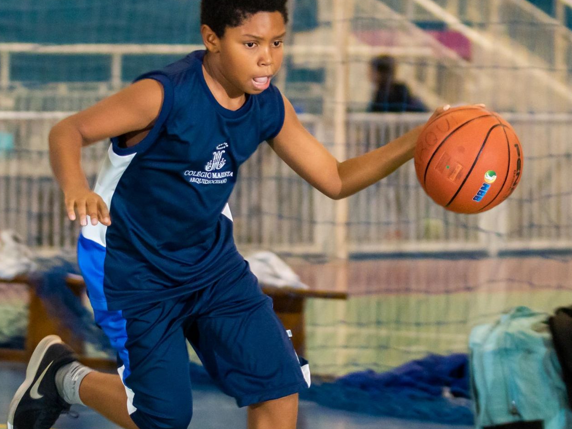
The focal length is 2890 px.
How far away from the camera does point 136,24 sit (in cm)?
2409

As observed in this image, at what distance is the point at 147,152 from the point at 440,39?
62.1ft

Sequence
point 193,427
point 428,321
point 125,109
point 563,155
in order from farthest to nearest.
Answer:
point 563,155 > point 428,321 > point 193,427 > point 125,109

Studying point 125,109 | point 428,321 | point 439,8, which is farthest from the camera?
point 439,8

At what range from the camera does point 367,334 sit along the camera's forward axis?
16115mm

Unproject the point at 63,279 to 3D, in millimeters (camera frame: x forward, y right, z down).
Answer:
(14251, -1098, 319)

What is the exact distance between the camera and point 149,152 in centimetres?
747

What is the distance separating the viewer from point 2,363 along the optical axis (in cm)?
1463

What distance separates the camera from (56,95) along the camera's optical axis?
74.1ft

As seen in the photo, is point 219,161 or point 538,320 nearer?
point 219,161

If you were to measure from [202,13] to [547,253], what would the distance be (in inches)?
629

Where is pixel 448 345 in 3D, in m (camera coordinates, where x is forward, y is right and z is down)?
(15.18, 0.85, 0.69)

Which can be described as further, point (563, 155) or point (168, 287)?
point (563, 155)

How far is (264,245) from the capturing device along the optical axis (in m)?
20.2

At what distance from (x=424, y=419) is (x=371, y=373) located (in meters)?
0.87

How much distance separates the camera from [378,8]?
26.9m

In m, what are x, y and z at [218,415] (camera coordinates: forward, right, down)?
(11.82, -0.27, 0.82)

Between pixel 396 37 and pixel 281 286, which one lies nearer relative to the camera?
pixel 281 286

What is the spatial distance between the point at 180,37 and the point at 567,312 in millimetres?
14423

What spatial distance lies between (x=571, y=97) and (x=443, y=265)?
163 inches

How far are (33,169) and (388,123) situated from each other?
3.67 metres

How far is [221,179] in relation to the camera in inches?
296

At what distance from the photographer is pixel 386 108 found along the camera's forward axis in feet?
70.5
